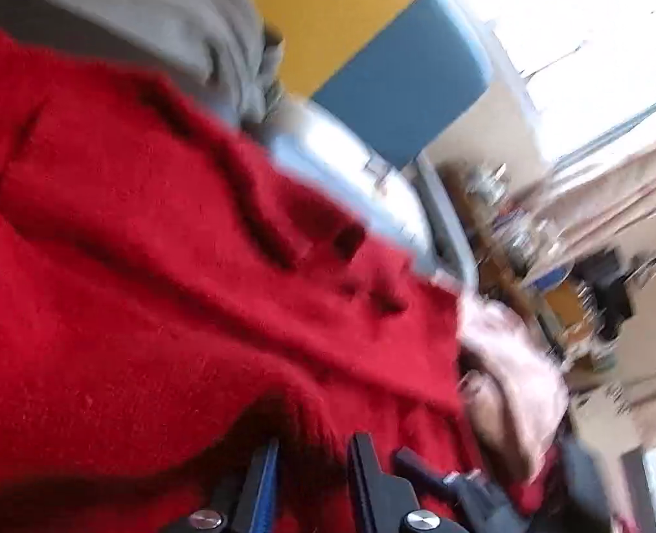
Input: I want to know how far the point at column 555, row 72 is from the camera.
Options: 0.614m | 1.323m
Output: 1.323m
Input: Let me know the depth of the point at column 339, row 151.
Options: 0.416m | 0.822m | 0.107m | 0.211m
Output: 0.822m
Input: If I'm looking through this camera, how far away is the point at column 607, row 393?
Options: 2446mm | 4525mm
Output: 2446mm
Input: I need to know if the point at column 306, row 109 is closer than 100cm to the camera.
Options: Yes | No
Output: Yes
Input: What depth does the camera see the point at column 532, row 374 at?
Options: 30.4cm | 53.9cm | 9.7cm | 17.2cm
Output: 53.9cm
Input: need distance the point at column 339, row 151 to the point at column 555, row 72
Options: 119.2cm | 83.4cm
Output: 119.2cm
